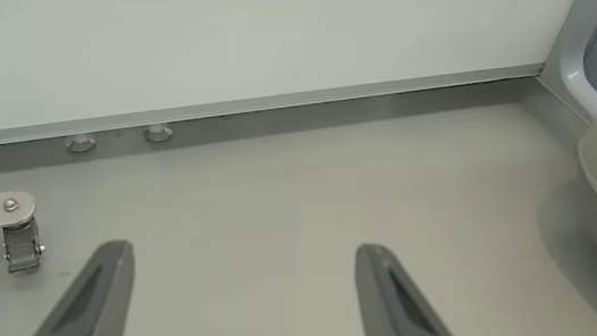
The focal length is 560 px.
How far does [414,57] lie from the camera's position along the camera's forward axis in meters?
0.76

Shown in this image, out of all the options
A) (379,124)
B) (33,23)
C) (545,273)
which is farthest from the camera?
(379,124)

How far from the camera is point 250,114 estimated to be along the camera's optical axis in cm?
81.8

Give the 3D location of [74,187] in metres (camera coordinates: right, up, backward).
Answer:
(-0.275, -0.023, -0.664)

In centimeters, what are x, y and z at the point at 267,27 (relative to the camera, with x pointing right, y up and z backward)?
(-3.5, 15.8, -64.9)

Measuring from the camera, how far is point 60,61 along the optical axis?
1.909 feet

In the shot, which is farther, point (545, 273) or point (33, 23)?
point (545, 273)

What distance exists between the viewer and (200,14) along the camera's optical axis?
608 millimetres

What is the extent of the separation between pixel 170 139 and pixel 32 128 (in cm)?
19.1

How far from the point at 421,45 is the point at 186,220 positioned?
1.220 feet

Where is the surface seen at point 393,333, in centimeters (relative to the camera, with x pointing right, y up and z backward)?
(1.5, -2.5, -8.6)

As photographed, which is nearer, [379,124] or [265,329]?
[265,329]

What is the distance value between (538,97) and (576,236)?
0.972 feet

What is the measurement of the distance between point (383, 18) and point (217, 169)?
0.887 ft

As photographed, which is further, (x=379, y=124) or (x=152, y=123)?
(x=379, y=124)

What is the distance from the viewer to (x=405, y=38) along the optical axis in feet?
2.40

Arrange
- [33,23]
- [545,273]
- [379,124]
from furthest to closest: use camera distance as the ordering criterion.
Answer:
[379,124] → [545,273] → [33,23]

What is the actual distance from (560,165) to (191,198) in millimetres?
503

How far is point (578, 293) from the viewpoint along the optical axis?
64.0cm

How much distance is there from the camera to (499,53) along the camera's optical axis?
810 millimetres

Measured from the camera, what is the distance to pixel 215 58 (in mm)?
650

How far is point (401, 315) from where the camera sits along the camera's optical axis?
8.9 centimetres

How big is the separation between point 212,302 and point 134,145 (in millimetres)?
275
